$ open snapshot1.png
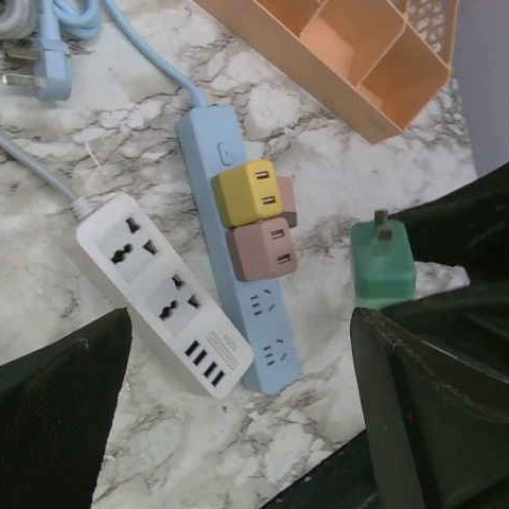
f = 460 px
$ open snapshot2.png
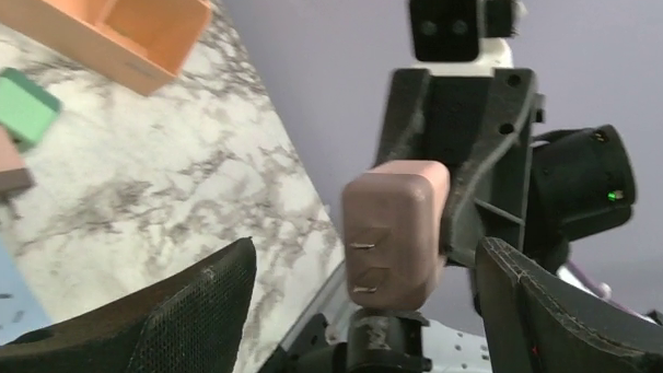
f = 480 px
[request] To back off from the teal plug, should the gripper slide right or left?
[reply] right
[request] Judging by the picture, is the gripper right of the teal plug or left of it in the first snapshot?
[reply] left
